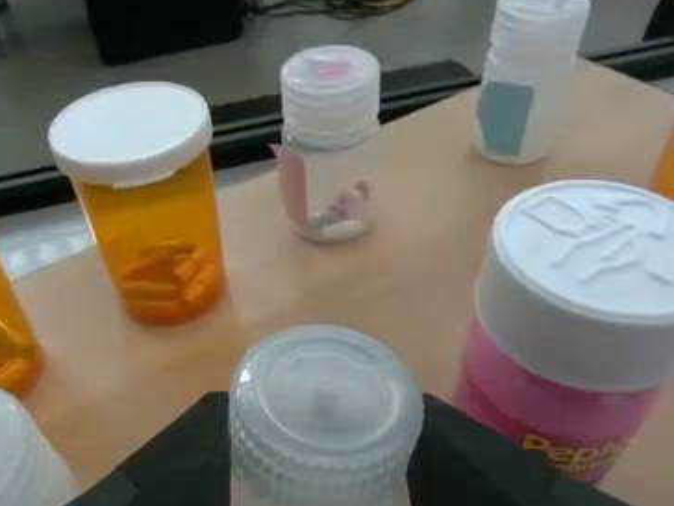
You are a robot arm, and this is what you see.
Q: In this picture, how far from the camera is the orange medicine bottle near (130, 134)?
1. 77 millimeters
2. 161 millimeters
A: 2
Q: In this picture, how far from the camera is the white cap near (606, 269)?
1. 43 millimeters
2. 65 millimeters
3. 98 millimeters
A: 3
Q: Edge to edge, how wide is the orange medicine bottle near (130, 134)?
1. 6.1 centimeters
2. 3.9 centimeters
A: 2
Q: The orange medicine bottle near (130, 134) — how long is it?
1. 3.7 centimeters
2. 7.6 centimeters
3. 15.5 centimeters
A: 2
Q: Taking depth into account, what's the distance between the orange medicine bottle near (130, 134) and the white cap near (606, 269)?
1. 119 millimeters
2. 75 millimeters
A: 1
